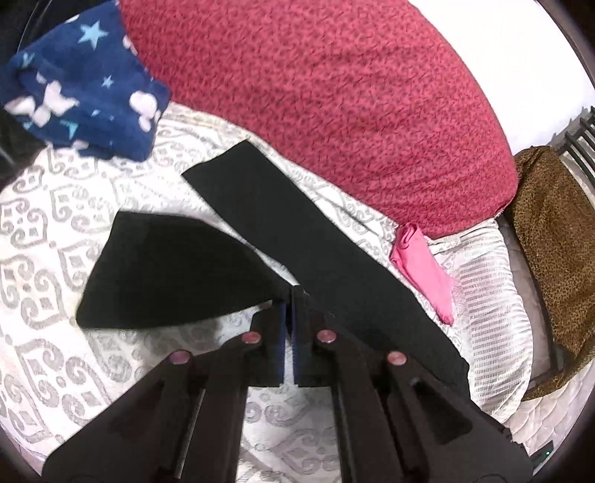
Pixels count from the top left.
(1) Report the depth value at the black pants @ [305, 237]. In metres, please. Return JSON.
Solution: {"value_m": 0.367}
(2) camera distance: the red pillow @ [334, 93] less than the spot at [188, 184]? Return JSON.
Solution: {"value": false}
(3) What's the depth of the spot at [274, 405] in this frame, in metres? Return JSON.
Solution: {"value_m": 0.200}
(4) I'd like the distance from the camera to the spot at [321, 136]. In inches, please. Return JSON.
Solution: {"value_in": 17.0}
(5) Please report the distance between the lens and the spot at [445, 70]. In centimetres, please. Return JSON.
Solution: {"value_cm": 30.1}
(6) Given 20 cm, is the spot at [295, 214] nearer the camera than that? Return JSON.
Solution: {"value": false}
